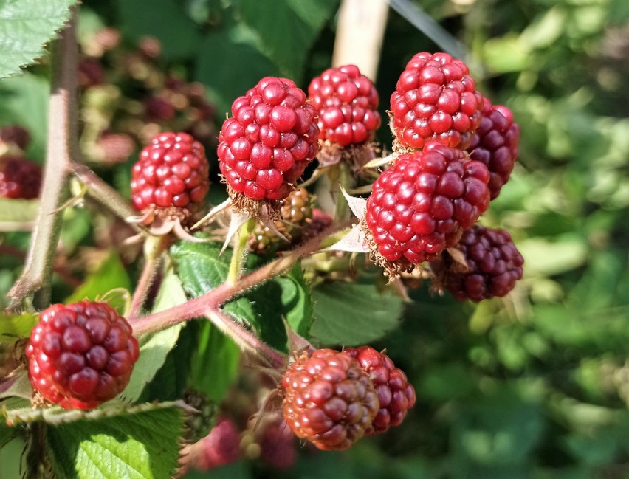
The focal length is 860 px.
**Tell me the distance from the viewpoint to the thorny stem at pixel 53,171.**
Roughly 15.0 cm.

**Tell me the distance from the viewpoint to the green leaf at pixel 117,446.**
Roughly 13.1 cm.

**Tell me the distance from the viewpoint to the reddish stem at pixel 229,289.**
Roughly 13.8 cm.

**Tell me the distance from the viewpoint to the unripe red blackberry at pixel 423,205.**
Roughly 12.2 cm.

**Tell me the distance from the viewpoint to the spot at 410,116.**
Roughly 13.3 cm.

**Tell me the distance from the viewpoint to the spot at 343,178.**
Roughly 15.0 cm.

